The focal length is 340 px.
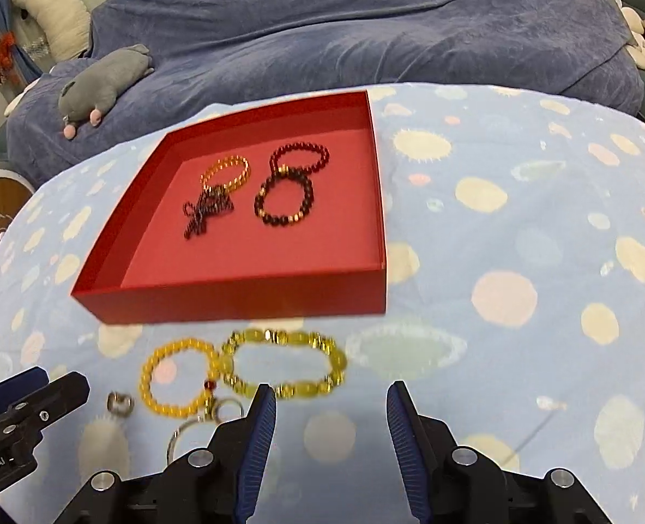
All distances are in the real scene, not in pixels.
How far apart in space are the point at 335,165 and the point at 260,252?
0.12m

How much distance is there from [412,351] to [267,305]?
0.308 ft

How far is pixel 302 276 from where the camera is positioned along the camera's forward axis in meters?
0.18

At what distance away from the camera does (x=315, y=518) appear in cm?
14.1

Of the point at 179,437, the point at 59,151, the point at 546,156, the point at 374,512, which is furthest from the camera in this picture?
the point at 59,151

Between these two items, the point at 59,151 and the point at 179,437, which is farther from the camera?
the point at 59,151

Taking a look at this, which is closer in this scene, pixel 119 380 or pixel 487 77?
pixel 119 380

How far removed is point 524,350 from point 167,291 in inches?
9.09

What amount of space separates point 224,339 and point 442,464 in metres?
0.18

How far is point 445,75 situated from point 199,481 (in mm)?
952

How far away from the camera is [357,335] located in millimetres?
208

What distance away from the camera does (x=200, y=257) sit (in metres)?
0.28

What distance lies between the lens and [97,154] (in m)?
0.92

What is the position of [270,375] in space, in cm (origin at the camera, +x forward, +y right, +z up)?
(20.1, -3.3, -7.0)

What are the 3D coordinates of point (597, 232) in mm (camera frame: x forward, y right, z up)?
(222, 237, 36)

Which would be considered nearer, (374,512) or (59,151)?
(374,512)

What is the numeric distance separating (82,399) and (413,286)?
8.58 inches

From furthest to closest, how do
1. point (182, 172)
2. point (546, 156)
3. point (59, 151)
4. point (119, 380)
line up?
point (59, 151)
point (182, 172)
point (546, 156)
point (119, 380)

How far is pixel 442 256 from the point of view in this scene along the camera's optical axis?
0.23 m

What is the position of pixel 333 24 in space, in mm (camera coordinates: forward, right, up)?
(922, 30, 799)

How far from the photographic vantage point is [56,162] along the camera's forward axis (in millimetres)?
923

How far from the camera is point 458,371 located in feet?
0.59

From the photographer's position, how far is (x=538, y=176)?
10.81 inches
